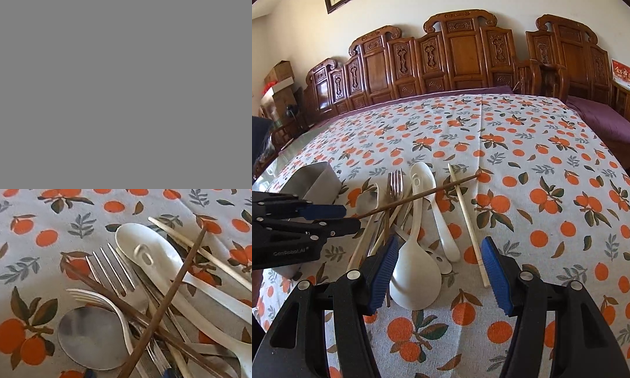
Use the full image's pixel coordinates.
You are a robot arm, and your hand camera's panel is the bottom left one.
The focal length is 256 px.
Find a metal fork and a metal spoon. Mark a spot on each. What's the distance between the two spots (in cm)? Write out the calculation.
Metal fork: pixel (133, 299), depth ≈ 18.5 cm
Metal spoon: pixel (90, 338), depth ≈ 17.0 cm
Offset across the image ≈ 4.0 cm
Depth offset = 18.5 - 17.0 = 1.5 cm
Total distance = √(offset across the image² + depth offset²) = √(4.0² + 1.5²) = 4.3 cm
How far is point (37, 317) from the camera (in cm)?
17.8
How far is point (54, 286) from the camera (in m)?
0.19
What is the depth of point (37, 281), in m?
0.19
